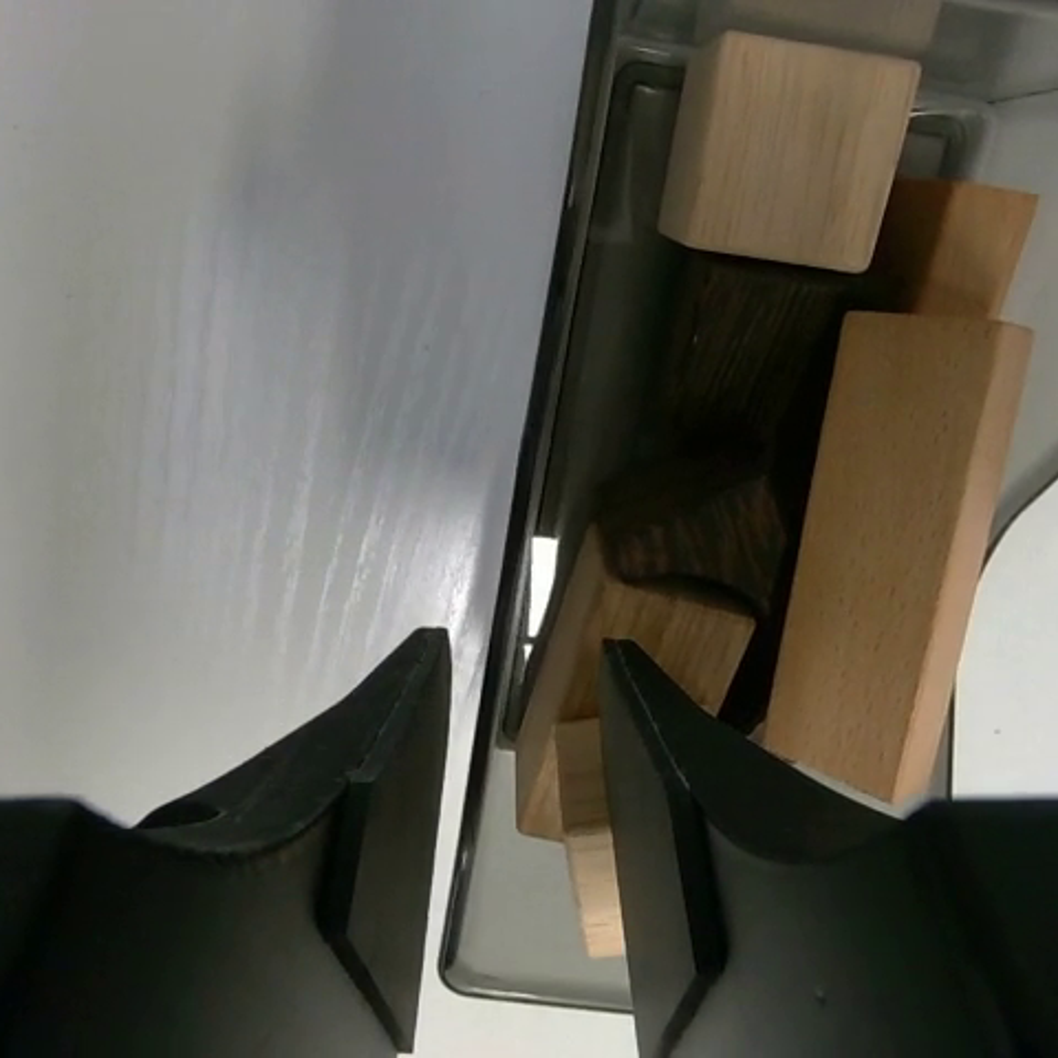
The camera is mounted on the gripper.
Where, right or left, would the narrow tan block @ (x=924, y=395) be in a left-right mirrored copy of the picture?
left
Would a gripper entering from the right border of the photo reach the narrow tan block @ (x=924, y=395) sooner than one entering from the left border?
yes
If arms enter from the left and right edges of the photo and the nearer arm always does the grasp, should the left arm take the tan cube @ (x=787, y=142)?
no
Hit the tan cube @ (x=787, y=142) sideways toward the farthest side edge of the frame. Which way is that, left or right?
left
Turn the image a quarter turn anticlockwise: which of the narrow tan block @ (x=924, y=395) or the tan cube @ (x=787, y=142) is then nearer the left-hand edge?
the tan cube
